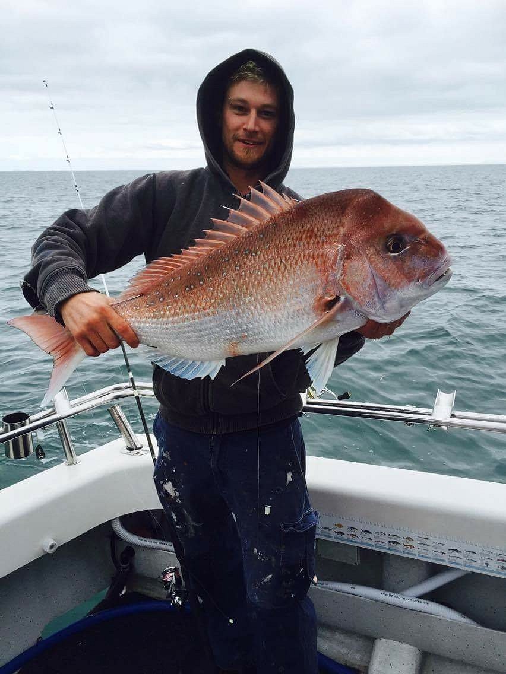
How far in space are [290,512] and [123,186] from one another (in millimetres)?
1708

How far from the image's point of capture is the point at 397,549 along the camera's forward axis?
2.82 metres

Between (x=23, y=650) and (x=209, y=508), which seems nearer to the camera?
(x=209, y=508)

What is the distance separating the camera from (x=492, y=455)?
5367mm

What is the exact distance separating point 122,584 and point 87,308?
229 centimetres

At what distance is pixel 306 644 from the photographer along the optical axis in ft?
7.69

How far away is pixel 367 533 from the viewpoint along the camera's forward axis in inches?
113

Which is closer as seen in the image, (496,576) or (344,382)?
(496,576)

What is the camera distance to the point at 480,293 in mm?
11570

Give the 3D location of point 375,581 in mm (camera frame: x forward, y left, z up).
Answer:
(3113, -716, -1430)

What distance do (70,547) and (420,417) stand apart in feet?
7.43

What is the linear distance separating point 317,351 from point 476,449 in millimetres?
4250

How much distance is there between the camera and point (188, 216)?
2.54 meters

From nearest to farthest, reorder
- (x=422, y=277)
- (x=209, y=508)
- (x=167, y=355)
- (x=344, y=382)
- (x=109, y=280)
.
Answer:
1. (x=422, y=277)
2. (x=167, y=355)
3. (x=209, y=508)
4. (x=344, y=382)
5. (x=109, y=280)

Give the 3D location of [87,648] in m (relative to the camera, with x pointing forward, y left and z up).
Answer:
(3.03, 0.94, -1.77)

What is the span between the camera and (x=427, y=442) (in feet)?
18.5

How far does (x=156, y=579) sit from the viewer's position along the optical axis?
3.55 m

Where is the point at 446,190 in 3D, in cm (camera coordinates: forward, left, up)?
(4794, -1742, 1321)

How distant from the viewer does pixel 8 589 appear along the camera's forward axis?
302 centimetres

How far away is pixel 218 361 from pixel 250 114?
128 centimetres

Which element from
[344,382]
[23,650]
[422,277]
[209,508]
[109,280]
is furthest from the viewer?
[109,280]

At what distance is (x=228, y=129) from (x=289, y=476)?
1665 mm

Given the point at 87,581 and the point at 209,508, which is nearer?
the point at 209,508
